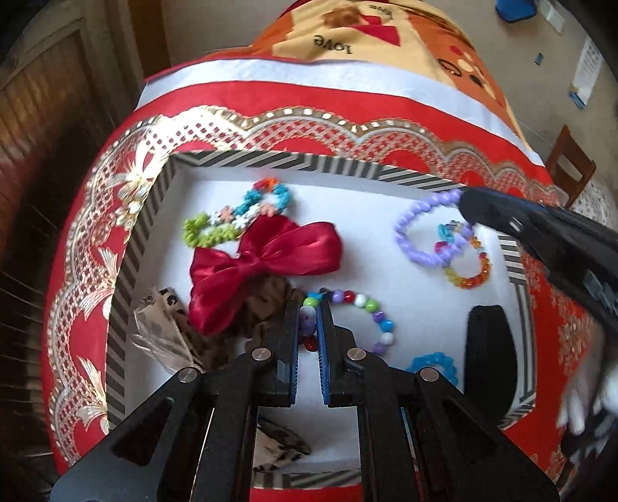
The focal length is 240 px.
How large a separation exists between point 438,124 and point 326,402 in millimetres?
299

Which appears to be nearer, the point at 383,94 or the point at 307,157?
the point at 307,157

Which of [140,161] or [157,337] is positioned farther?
[140,161]

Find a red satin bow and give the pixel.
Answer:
[267, 263]

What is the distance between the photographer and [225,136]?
0.657ft

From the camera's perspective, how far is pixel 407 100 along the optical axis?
0.724 ft

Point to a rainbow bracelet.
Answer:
(469, 266)

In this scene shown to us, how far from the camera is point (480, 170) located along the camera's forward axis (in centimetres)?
23.7

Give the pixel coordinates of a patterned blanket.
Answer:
(347, 34)

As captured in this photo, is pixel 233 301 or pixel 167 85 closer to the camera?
pixel 233 301

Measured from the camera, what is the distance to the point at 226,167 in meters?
0.186

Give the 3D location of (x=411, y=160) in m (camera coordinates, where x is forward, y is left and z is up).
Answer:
(0.216, -0.109, 0.096)

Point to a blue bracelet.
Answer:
(433, 362)

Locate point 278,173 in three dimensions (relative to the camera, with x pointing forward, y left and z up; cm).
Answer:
(19.4, 2.3, 6.7)

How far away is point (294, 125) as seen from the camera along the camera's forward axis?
208mm

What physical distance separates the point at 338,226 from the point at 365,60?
22.7 cm

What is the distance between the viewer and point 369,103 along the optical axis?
0.720 ft

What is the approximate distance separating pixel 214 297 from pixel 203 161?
119 mm

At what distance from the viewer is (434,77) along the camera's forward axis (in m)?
0.223

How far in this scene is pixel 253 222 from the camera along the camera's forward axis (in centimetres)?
16.6

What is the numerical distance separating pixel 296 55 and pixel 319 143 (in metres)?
0.141
